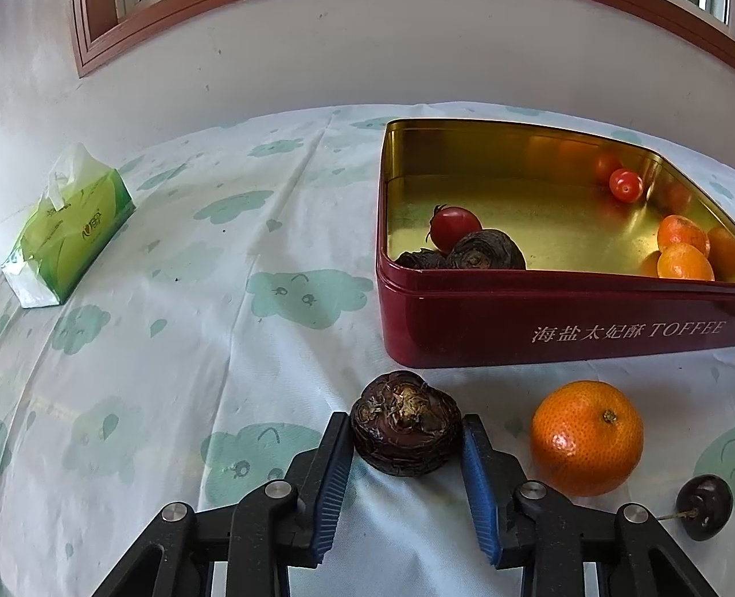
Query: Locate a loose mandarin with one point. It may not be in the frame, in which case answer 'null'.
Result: (587, 438)
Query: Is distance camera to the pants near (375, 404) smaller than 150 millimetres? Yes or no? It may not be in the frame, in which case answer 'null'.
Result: null
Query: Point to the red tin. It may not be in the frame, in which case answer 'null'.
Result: (575, 322)
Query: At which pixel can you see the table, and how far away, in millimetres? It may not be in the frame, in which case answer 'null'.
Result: (230, 345), 163 millimetres
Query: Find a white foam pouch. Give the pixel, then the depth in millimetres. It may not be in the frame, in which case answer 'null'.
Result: null
